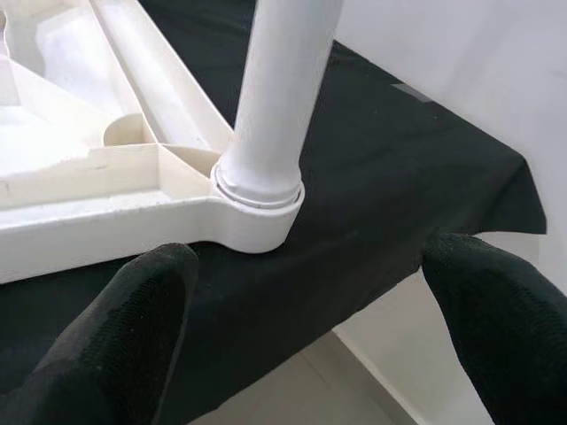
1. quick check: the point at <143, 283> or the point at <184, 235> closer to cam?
The point at <143, 283>, it seems.
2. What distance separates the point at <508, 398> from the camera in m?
Looks like 0.069 m.
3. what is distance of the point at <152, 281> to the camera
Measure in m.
0.078 m from the camera.
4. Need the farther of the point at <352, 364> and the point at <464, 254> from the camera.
The point at <352, 364>, I'd say.
